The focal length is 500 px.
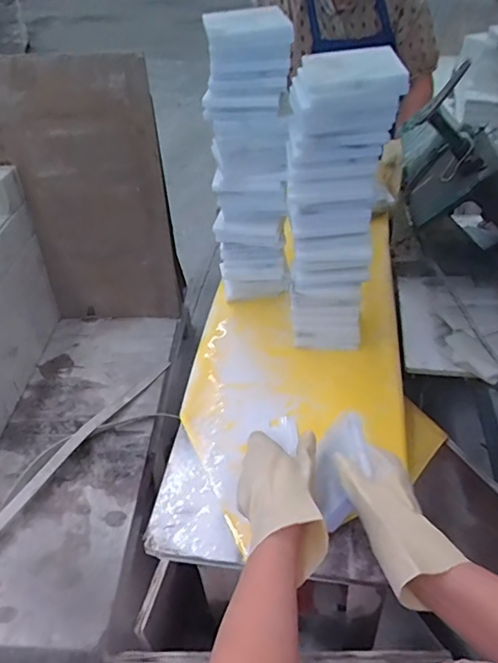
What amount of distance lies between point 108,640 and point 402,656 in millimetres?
726

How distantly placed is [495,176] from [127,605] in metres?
1.217

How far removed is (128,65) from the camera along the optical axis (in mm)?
1268

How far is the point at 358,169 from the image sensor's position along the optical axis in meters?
0.568

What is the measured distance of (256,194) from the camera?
0.711 meters

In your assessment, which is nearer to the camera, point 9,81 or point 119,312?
point 9,81

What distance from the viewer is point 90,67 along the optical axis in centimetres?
123.8

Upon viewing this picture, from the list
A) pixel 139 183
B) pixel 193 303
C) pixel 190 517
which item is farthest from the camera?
pixel 193 303

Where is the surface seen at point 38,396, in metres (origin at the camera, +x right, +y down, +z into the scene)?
(-0.614, 0.189, 1.451)

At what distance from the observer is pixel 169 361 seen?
153.9 cm

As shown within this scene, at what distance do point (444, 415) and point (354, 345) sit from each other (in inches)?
32.86

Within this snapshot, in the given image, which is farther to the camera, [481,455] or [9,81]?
[481,455]

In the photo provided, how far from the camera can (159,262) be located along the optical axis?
159.3 centimetres

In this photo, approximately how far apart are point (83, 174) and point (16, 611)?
3.643 ft

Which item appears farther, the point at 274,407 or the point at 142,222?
the point at 142,222

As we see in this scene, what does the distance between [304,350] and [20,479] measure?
88.4 centimetres

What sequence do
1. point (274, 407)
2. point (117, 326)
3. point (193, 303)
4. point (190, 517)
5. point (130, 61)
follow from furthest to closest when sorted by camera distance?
point (193, 303), point (117, 326), point (130, 61), point (274, 407), point (190, 517)

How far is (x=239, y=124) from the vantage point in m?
0.642

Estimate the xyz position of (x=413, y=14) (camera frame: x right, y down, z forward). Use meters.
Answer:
(0.339, -0.654, 1.024)

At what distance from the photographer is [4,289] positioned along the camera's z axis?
1350 mm

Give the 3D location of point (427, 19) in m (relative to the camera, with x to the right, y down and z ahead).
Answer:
(0.364, -0.637, 1.012)

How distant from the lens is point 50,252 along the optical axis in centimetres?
158.1

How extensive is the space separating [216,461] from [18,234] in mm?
1078
